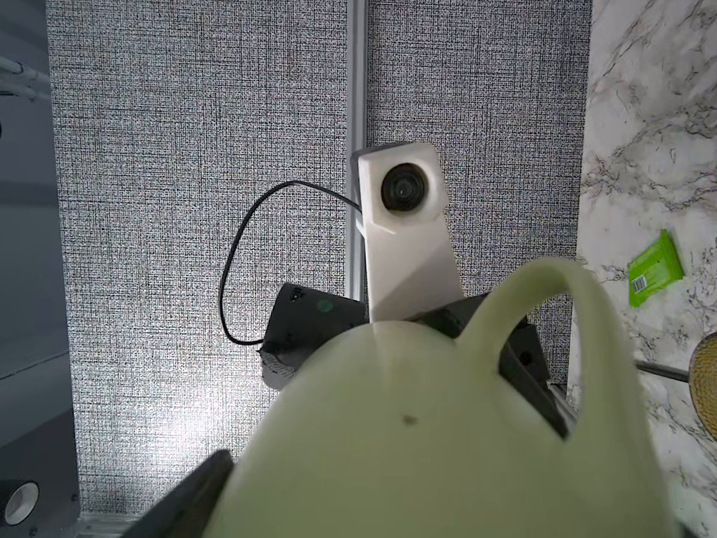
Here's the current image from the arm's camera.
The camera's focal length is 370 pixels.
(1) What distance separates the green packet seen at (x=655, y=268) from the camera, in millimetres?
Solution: Looks like 404 millimetres.
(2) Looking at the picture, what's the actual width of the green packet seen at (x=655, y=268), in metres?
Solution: Maybe 0.044 metres.
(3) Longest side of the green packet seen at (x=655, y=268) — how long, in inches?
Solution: My estimate is 2.5 inches.
